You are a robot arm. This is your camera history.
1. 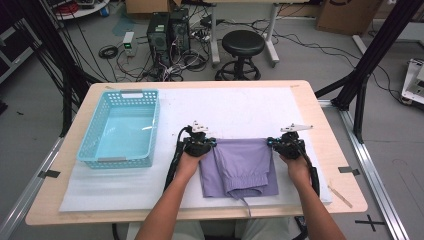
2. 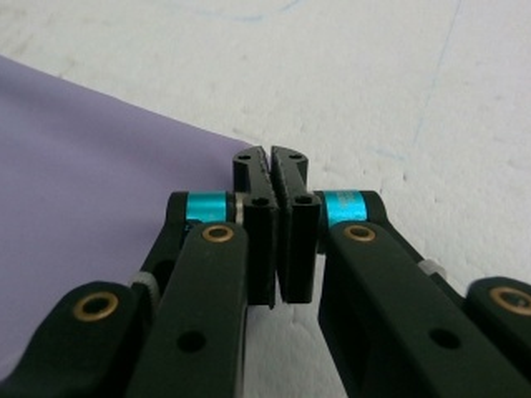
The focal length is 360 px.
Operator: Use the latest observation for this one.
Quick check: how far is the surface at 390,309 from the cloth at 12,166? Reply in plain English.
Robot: The straight-line distance between the surface at 390,309 and the cloth at 12,166 is 14.8 centimeters.
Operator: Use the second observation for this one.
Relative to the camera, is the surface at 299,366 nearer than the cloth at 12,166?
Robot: Yes
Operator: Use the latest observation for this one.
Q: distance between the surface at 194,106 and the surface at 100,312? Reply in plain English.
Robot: From the surface at 194,106 to the surface at 100,312 it is 11.0 centimeters.
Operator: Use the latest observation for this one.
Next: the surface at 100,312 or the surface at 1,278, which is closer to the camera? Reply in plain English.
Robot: Between the surface at 100,312 and the surface at 1,278, the lens is nearest to the surface at 100,312.
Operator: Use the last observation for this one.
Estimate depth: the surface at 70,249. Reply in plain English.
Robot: The depth of the surface at 70,249 is 12.0 centimeters.
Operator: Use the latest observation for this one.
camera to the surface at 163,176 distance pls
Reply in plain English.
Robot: The surface at 163,176 is at a depth of 12.6 centimeters.
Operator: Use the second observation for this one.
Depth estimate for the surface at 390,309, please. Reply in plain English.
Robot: From the lens, the surface at 390,309 is about 5.8 centimeters away.
